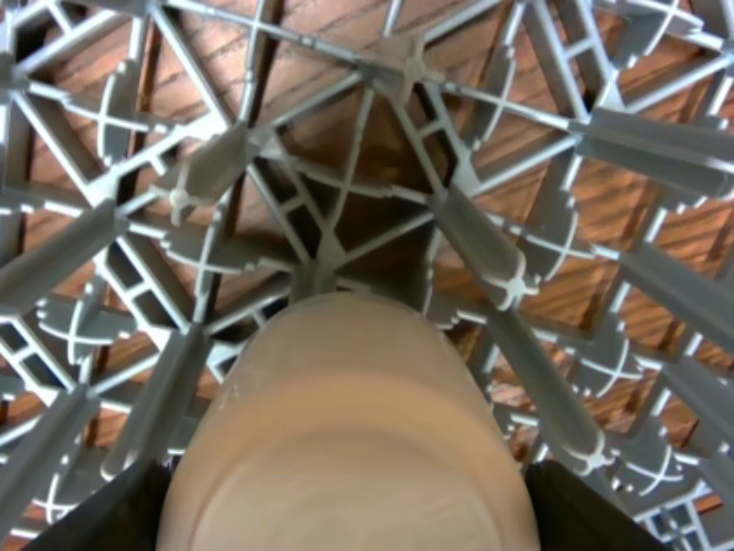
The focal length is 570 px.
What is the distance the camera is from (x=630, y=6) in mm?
180

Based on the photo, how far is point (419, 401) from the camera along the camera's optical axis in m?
0.087

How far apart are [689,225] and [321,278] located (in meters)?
0.143

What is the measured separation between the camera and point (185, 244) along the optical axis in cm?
19.2

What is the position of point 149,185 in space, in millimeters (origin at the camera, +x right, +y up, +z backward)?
(-76, 31, -194)

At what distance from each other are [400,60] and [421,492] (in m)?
0.142

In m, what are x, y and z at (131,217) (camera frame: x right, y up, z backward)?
(-0.083, 0.021, -0.197)

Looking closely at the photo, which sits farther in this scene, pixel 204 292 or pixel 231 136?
pixel 204 292

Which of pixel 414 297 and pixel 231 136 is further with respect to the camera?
pixel 414 297

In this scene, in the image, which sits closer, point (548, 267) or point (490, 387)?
point (548, 267)

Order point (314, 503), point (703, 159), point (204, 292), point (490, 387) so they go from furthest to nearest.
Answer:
1. point (490, 387)
2. point (204, 292)
3. point (703, 159)
4. point (314, 503)

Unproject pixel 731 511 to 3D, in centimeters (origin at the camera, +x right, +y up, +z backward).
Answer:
(16.3, -10.6, -25.7)

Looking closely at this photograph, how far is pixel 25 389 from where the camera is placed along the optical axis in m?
0.210

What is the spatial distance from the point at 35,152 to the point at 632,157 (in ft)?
0.647

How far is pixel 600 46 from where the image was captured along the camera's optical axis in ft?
0.617

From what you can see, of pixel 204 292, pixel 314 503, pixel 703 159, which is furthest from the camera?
pixel 204 292

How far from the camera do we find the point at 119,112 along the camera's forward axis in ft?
0.568

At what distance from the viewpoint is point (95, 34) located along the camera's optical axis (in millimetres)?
177

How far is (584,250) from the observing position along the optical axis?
21.7 cm

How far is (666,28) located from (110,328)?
210 mm

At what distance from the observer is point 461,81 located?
19.1cm

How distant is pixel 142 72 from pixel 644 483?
241mm

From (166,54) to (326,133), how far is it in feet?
0.191
